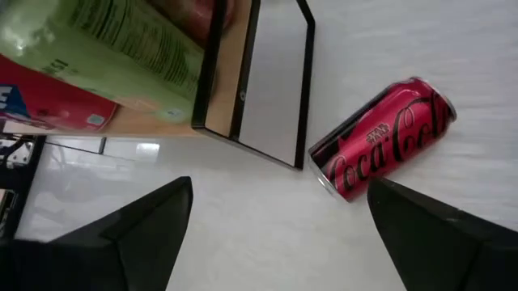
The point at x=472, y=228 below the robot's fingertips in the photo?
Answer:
Yes.
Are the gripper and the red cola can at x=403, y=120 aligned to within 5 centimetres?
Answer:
No
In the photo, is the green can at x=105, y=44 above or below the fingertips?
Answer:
In the photo, the green can at x=105, y=44 is above the fingertips.
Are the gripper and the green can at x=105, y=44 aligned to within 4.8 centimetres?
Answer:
No
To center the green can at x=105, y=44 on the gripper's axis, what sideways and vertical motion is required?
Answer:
It's 91 millimetres left and 57 millimetres up in the gripper's frame.
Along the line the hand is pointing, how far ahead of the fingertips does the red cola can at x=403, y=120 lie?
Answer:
115 millimetres from the fingertips.
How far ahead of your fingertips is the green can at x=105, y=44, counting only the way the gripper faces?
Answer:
Something like 51 millimetres.
